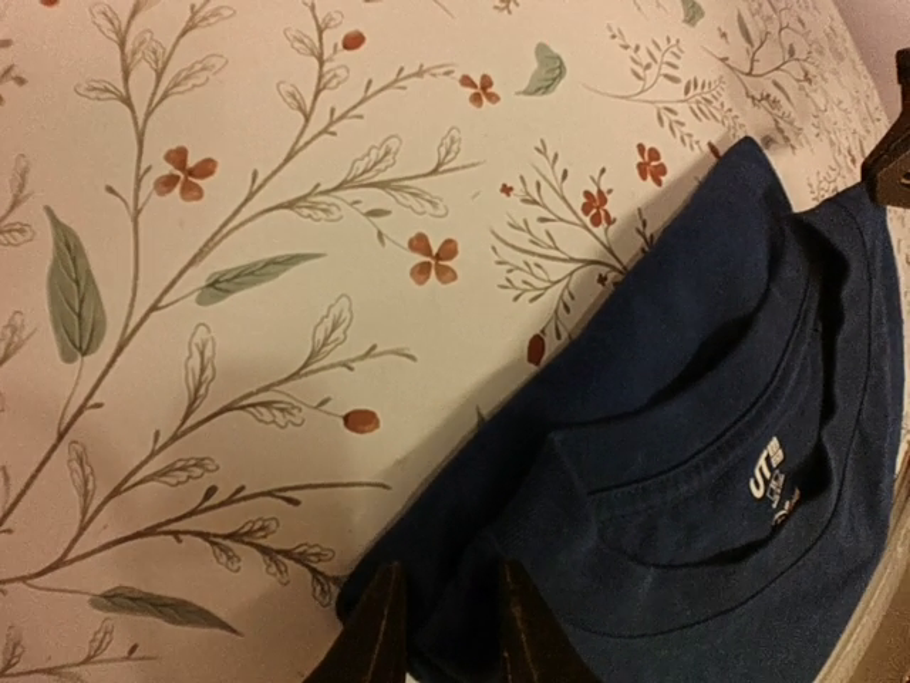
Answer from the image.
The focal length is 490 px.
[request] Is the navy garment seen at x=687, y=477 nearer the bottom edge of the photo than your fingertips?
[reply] no
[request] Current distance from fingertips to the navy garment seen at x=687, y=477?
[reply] about 0.07 m
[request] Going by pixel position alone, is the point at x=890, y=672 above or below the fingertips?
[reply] below
